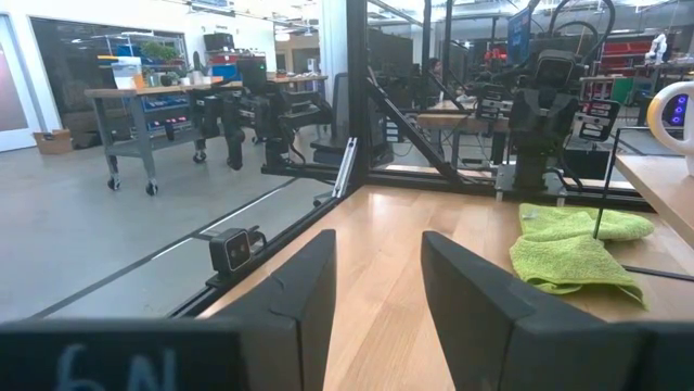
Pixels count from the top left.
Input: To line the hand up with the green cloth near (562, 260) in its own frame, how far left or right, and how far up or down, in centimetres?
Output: Right 26.0 centimetres, then down 17.4 centimetres.
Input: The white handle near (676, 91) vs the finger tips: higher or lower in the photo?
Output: Higher.
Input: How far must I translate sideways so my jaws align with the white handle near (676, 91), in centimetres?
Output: Right 28.3 centimetres.
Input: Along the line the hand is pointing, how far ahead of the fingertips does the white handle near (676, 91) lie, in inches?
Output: 9.0 inches.
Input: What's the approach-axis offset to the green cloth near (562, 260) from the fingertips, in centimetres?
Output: 28.7 centimetres.
